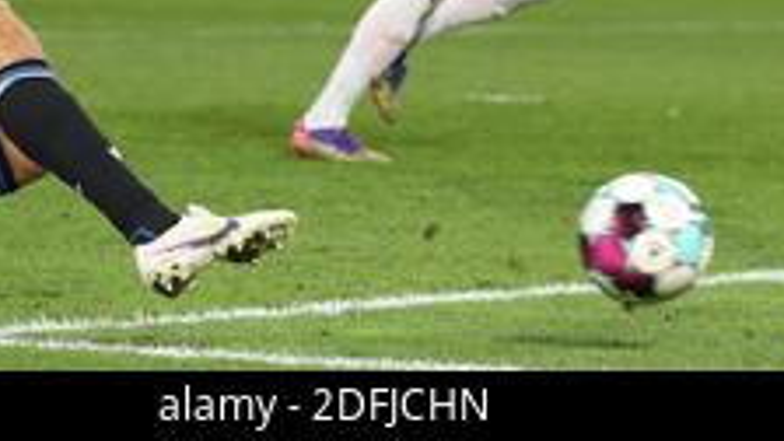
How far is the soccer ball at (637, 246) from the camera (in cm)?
785.5
